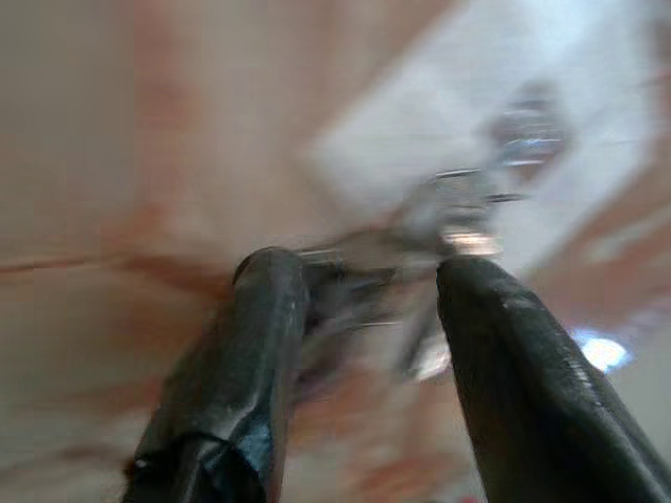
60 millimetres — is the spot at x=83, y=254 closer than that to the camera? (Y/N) N
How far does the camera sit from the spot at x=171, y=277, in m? 0.116
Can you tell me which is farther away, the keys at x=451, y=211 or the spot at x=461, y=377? keys at x=451, y=211
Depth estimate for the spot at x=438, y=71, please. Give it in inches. 4.5
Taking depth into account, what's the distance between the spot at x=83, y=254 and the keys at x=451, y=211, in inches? 4.3
